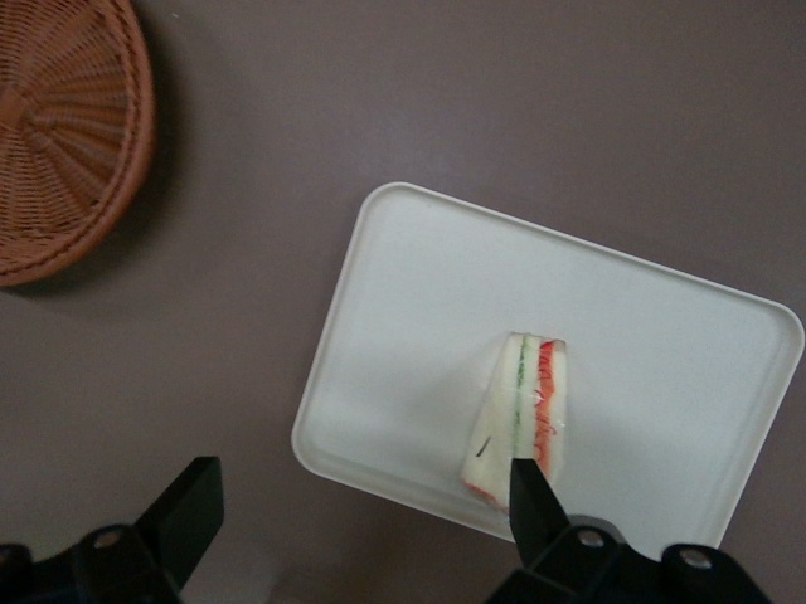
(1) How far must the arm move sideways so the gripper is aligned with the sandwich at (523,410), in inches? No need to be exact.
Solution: The left-right offset of the sandwich at (523,410) with respect to the end effector is 4 inches to the right.
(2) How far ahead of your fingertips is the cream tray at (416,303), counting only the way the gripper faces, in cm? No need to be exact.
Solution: Counting only the direction the gripper points, the cream tray at (416,303) is ahead of the jaw tips by 27 centimeters.
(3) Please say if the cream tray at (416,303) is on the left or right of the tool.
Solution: To bring the tool in line with the cream tray at (416,303), nudge it right.
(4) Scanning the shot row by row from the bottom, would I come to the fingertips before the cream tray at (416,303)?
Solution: Yes.
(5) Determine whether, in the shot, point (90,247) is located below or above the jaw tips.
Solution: In the shot, point (90,247) is above the jaw tips.
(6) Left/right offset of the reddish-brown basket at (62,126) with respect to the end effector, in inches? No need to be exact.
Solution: Laterally, the reddish-brown basket at (62,126) lies away from the gripper tips by 11 inches to the left.
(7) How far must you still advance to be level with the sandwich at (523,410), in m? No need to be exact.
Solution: Depth-wise, along the approach, the sandwich at (523,410) lies in front of the fingers by 0.20 meters.
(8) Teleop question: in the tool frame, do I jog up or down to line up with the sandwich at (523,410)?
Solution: For pointing at the sandwich at (523,410), the required vertical shift in the gripper frame is down.
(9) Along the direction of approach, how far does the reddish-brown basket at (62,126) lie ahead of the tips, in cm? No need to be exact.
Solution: Along where the gripper points, the separation between its tips and the reddish-brown basket at (62,126) is 28 centimeters.
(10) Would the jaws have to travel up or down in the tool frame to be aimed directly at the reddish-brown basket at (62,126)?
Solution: To aim directly at the reddish-brown basket at (62,126), the end effector must shift, in its own frame, up.
